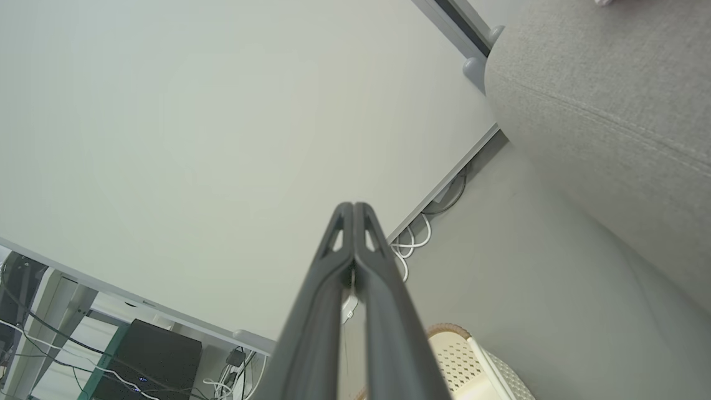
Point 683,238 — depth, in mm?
Around 186 mm.

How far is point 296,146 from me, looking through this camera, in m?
Around 0.670 m.

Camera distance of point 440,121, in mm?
Around 693 mm.

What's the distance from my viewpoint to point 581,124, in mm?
Around 240 mm.

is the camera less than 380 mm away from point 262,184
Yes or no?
No.

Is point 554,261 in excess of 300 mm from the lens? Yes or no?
Yes.

